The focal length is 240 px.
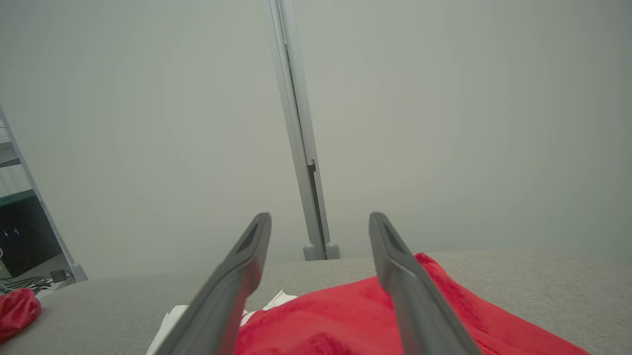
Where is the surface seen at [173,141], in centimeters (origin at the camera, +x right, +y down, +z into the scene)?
(-43.2, -17.1, 73.2)

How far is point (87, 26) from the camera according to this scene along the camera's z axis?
654mm

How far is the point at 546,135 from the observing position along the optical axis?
579 millimetres

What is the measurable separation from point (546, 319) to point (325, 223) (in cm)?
55.3

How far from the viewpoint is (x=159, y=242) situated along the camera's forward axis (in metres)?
0.86

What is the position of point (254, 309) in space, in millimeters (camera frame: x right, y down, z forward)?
(-84, 151, 330)

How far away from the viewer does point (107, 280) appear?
508 mm

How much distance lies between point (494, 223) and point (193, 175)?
2.931 feet

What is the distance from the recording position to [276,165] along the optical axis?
0.71 meters

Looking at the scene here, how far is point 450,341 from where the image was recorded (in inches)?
2.19

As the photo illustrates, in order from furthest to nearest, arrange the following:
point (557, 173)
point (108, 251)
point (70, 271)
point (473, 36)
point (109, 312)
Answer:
point (70, 271) → point (108, 251) → point (557, 173) → point (473, 36) → point (109, 312)

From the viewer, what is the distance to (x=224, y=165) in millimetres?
734

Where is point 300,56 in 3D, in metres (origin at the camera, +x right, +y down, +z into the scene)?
(-0.039, -0.358, 0.611)

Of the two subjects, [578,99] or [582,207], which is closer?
[578,99]

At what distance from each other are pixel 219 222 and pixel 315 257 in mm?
332

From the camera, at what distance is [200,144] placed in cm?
72.3

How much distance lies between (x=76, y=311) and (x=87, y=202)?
638mm

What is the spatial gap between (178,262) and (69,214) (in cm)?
45.8

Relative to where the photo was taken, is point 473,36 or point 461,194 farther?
point 461,194

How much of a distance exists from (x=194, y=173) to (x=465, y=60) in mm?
795

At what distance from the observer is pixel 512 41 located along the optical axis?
1.741 ft

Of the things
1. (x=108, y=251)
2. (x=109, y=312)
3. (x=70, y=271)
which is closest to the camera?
(x=109, y=312)
